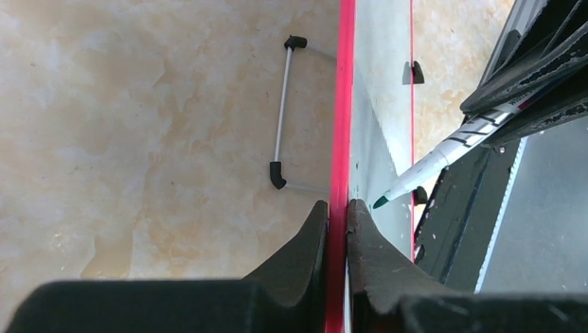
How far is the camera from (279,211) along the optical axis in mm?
379

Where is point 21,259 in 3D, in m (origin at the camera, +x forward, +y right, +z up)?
(0.281, -0.172, -0.059)

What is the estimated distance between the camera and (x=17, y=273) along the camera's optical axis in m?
0.278

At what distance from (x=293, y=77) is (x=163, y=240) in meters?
0.196

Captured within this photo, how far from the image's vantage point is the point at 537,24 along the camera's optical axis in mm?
166

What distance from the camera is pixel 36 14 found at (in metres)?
0.306

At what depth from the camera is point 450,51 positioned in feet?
1.829

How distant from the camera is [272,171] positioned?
0.378 meters

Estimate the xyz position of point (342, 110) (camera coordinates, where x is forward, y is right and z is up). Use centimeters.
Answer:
(14.9, 1.8, 2.1)

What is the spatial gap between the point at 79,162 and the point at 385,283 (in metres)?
0.283

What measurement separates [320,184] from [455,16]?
36.6cm

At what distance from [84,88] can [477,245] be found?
0.467 metres

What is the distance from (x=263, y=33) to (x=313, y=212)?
0.307 m

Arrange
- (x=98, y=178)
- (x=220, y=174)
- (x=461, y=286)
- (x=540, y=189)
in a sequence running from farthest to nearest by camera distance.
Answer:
(x=540, y=189), (x=461, y=286), (x=220, y=174), (x=98, y=178)

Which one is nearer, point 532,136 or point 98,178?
point 98,178

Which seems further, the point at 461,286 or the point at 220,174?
the point at 461,286

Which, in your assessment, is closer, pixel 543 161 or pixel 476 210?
pixel 476 210

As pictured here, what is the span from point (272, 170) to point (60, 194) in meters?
0.162

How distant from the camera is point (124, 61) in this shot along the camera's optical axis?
331 millimetres

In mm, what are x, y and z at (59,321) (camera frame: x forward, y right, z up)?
(35, -18, -12)

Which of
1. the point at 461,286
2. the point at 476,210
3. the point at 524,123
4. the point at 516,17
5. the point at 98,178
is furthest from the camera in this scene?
the point at 516,17

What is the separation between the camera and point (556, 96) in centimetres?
14.4

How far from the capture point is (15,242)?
0.920 feet
